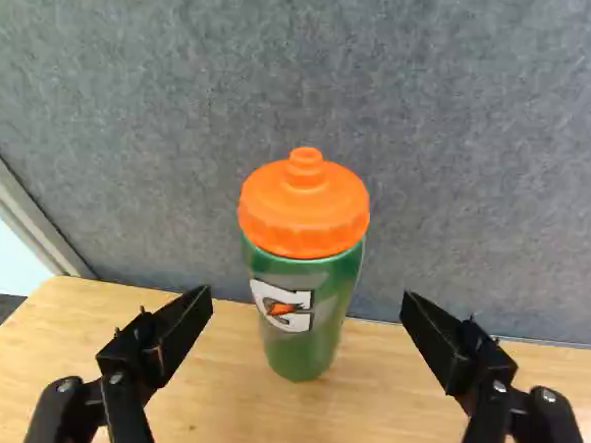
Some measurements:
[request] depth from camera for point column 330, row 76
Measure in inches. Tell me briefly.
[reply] Close to 6.3in.
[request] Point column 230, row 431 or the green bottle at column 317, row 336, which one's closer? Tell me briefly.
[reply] Should be the green bottle at column 317, row 336.
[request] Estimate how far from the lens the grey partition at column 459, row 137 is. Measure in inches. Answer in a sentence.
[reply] I'd say 6.6in.
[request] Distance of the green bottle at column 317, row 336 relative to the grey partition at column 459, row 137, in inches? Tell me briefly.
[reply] Approximately 6.7in.
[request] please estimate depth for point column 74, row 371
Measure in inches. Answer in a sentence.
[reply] Its depth is about 9.4in.
